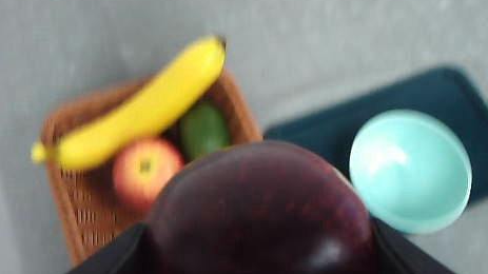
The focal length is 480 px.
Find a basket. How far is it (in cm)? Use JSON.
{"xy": [94, 218], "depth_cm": 45.5}
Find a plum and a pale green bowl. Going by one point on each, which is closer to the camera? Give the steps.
Plum: at (259, 245), depth ≈ 9.6 cm
Pale green bowl: at (410, 163), depth ≈ 52.3 cm
Depths: 9.6 < 52.3
Answer: plum
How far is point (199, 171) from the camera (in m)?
0.112
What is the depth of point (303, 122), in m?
0.548
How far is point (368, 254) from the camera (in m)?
0.105
